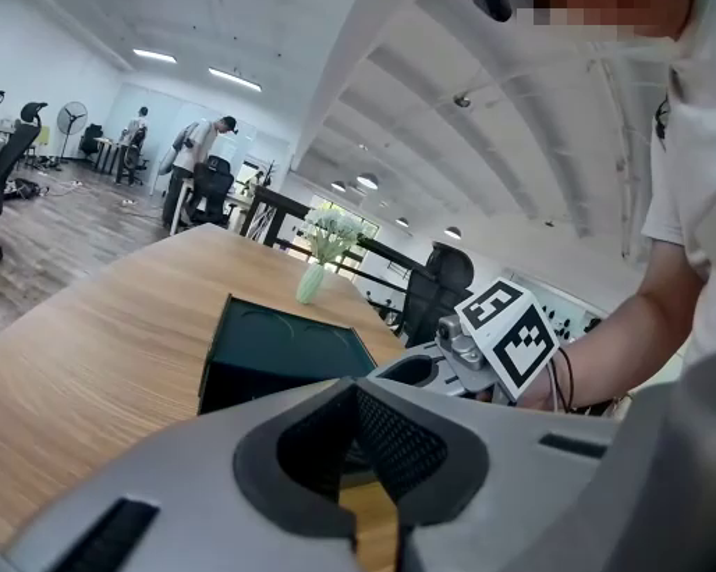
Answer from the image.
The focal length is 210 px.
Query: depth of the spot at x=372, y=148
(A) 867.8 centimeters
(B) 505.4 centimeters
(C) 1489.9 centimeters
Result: B
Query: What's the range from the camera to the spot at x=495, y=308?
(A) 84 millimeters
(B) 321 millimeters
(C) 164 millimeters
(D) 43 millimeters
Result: C
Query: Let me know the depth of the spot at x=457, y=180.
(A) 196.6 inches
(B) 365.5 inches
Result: A
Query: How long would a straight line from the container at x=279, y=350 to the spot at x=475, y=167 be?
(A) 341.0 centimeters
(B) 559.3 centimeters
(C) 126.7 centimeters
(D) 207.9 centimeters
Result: B
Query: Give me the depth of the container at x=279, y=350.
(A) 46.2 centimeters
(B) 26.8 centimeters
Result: B
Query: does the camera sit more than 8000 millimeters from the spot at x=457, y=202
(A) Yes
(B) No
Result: B
